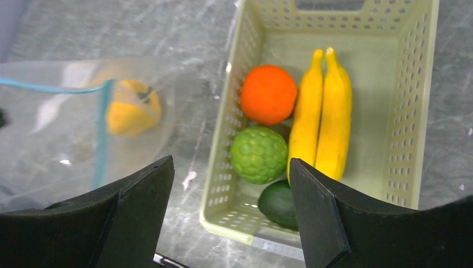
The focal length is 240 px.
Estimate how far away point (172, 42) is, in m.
0.420
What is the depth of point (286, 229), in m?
0.287
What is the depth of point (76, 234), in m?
0.062
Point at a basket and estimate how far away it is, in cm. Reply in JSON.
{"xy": [380, 33], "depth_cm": 32.1}
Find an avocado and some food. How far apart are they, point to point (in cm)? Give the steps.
Avocado: at (276, 206), depth ~ 27.9 cm
Food: at (268, 95), depth ~ 28.4 cm
Gap across the image ~ 13.0 cm
Depth gap = 28.4 - 27.9 = 0.5 cm
Distance = sqrt(gap across the image**2 + depth gap**2) = sqrt(13.0**2 + 0.5**2) = 13.0 cm
